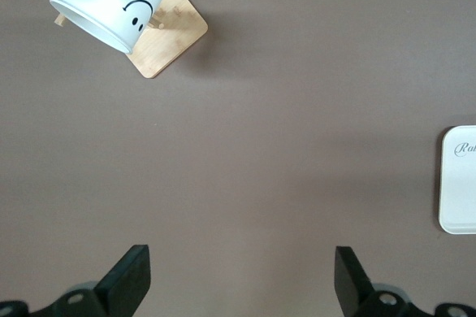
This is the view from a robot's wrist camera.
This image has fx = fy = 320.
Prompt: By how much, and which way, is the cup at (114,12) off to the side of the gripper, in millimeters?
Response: Left: 145 millimeters.

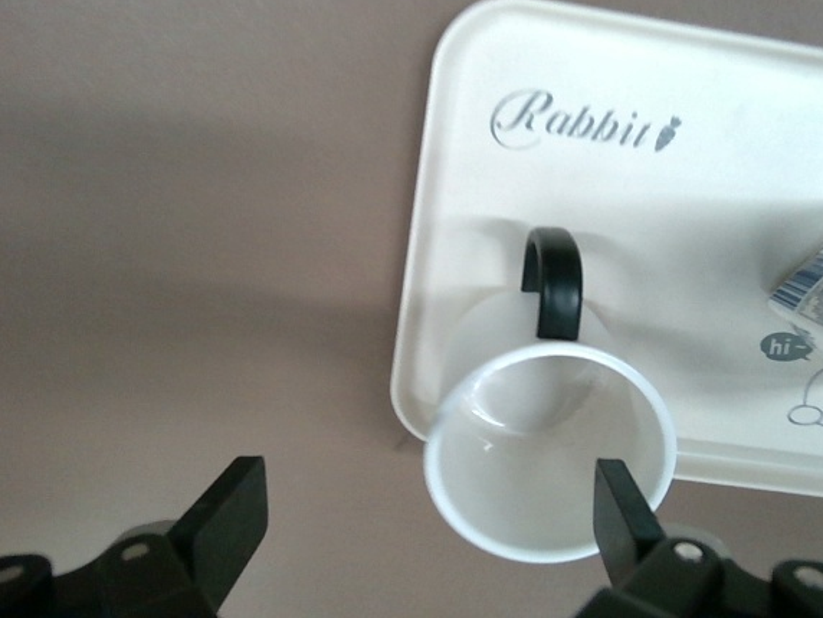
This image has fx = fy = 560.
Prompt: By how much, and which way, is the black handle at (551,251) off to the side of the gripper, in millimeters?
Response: Right: 43 millimeters.

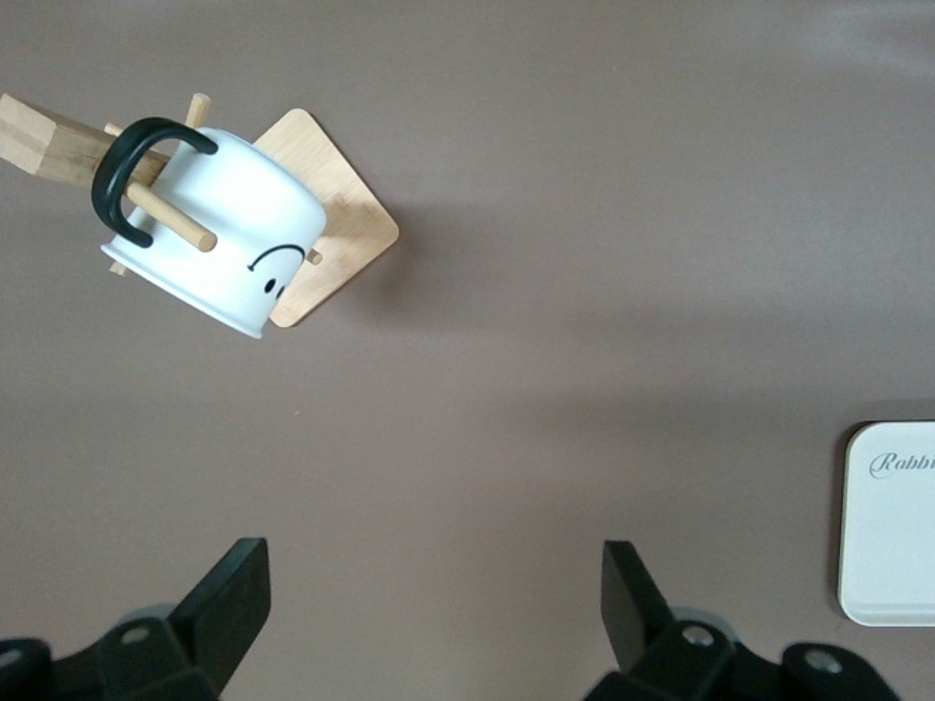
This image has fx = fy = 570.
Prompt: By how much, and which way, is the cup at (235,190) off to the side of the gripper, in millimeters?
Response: Left: 111 millimeters.

